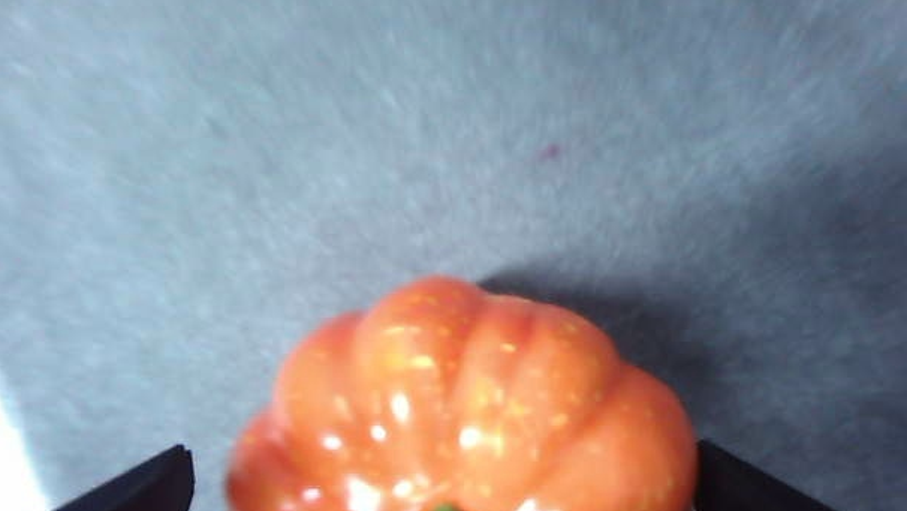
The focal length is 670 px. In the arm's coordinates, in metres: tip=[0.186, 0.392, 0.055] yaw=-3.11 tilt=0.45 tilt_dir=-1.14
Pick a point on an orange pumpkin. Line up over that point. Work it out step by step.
Orange pumpkin: at (463, 484)
Spot straight below the gripper: (445, 465)
Error right in the picture ≈ 0.007 m
Error up in the picture ≈ 0.002 m
Picture right, in the arm's axes = (cos(yaw), sin(yaw)) = (cos(-3.11), sin(-3.11)) = (-1.000, -0.032)
Picture up, in the arm's axes = (-sin(yaw), cos(yaw)) = (0.032, -1.000)
Move = error right × picture right + error up × picture up = 0.007 × (-1.000, -0.032) + 0.002 × (0.032, -1.000) = (-0.007, -0.002) m
Goal = tip + move = (0.186, 0.392) + (-0.007, -0.002) = (0.179, 0.390) m
Distance to move = √((-0.007)² + (-0.002)²) = 0.007 m
Lined up to begin with (within 0.02 m)? 0.007 < 0.02, so yes
